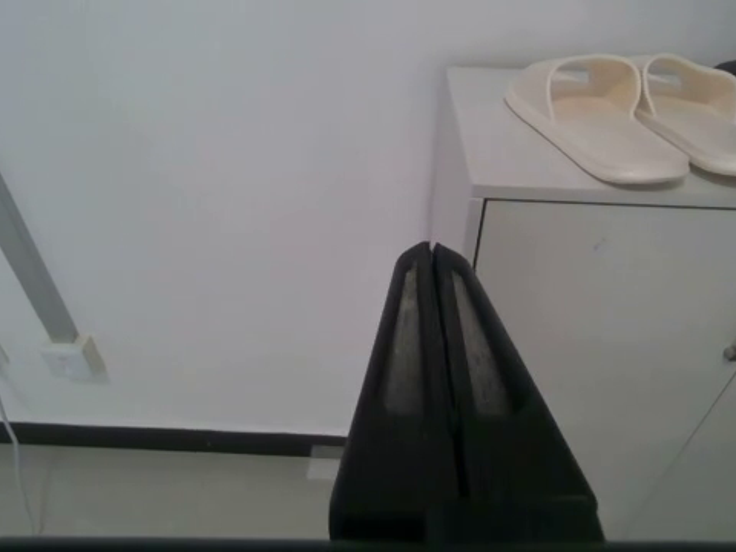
Find the distance between the cabinet near 623,307 and the camera. (Unit: cm) Format: JSON
Answer: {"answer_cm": 31.7}
whether point 252,34 is farther from the viewer than the cream slippers near 644,114
Format: JSON
Answer: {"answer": true}
What is the distance between the camera and point 620,331? (Unit: cm) Format: JSON
Answer: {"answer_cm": 33.1}
Judge whether point 83,384 lies more than 200 centimeters away from the camera. Format: JSON
Answer: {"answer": false}
Check whether the distance from the camera to point 724,328 exceeds 20 centimeters. Format: JSON
Answer: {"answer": true}
what is distance between point 83,384 and the cabinet near 623,307
(Unit: cm) Format: JSON
Answer: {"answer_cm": 71.6}
Please report the distance between the lens and point 595,423. (Unit: cm) Format: JSON
Answer: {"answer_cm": 39.7}
